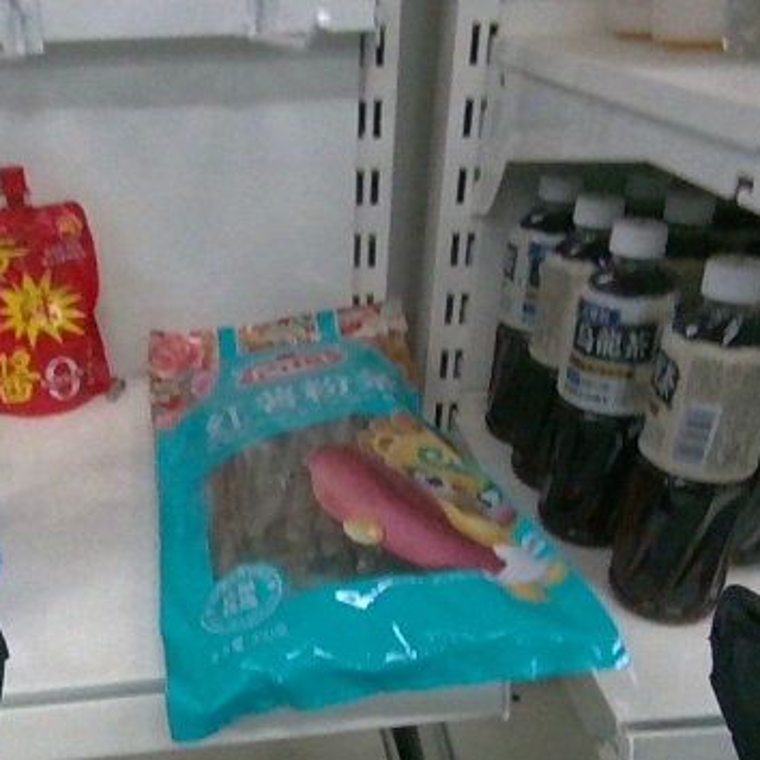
Where along the depth axis is the teal snack bag located at [344, 559], counting from the camera?
16.2 inches
